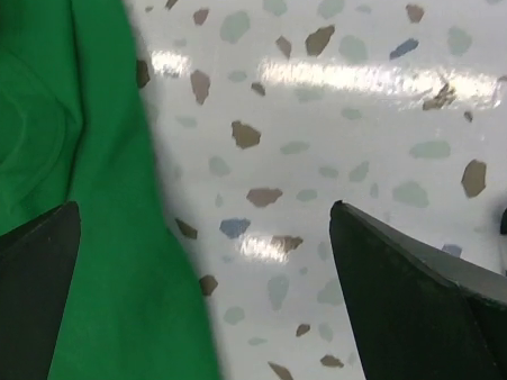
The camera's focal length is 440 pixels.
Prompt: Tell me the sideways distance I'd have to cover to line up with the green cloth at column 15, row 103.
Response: 0.119 metres to the left.

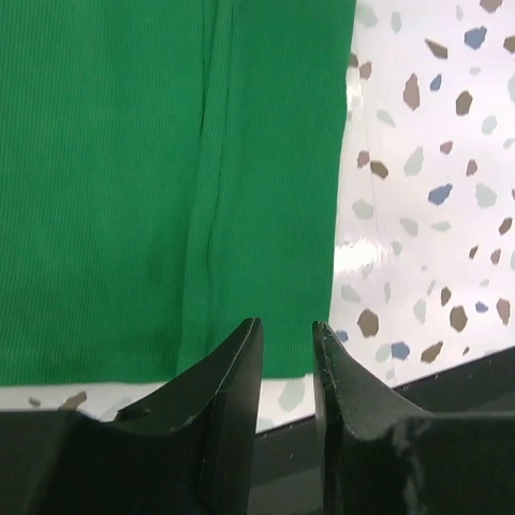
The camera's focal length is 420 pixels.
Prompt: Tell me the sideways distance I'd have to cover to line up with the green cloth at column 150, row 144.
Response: 0.071 metres to the left.

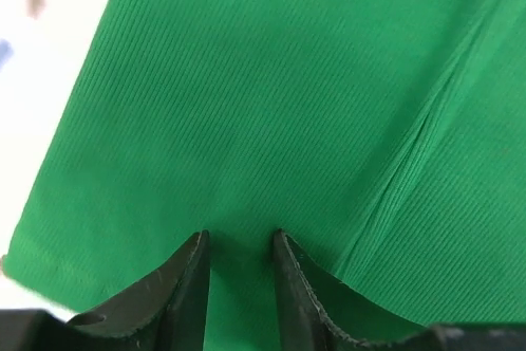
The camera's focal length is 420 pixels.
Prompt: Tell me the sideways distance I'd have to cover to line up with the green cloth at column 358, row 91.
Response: 0.038 metres to the right.

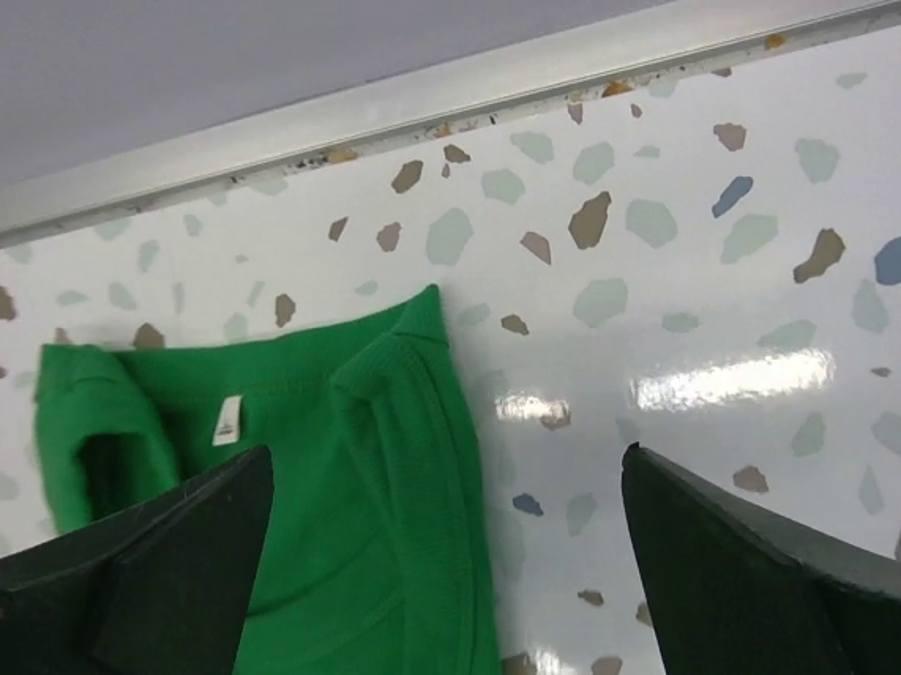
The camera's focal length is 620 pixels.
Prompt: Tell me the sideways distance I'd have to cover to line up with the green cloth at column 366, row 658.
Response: 0.030 metres to the left.

